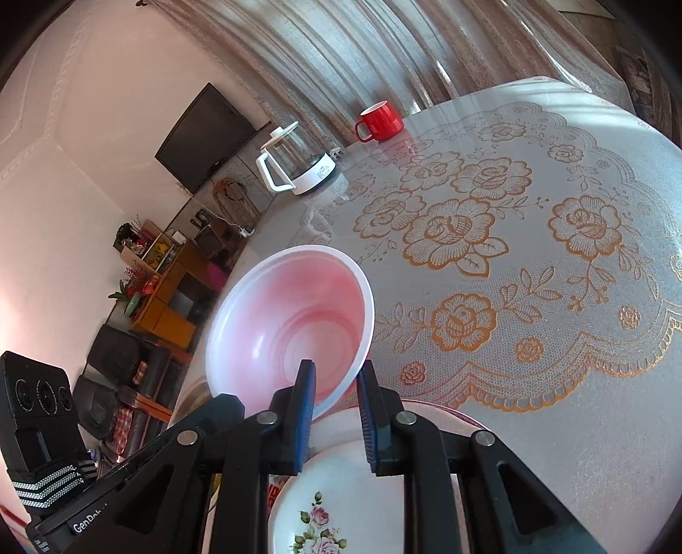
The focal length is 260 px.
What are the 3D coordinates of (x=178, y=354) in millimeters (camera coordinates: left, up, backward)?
(1612, -587, -2314)

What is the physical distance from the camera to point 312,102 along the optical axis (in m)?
1.438

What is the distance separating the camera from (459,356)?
180 millimetres

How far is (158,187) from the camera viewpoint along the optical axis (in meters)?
2.152

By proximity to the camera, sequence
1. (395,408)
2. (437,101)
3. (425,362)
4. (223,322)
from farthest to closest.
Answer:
(437,101) > (425,362) > (223,322) > (395,408)

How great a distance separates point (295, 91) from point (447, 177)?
1685 mm

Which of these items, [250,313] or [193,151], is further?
[193,151]

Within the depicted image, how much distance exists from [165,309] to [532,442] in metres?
2.908

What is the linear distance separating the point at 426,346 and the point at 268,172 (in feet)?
1.784

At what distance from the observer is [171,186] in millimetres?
2133

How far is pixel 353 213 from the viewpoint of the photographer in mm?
416

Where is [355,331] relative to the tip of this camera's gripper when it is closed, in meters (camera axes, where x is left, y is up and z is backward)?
(-0.012, 0.016, -0.031)

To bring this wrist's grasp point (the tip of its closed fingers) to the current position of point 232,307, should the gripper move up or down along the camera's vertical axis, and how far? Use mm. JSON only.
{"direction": "up", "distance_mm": 29}

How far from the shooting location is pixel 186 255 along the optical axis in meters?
2.627

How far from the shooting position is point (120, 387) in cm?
178.6

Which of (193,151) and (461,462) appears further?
(193,151)

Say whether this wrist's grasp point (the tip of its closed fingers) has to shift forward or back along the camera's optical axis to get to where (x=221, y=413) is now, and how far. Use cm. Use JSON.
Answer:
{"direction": "back", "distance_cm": 2.1}

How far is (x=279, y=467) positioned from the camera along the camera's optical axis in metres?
0.063

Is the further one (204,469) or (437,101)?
(437,101)

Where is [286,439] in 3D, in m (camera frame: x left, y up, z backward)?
(0.015, -0.043, -0.071)

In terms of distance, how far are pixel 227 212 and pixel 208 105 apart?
1056mm

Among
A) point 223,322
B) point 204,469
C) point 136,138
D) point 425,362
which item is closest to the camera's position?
point 204,469

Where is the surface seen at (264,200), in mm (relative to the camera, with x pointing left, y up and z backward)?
(641, 886, -2201)

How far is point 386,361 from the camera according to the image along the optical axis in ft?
0.714

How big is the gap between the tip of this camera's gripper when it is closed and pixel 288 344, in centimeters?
6.9

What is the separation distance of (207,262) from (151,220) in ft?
3.149

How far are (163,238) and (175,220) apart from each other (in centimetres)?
40.4
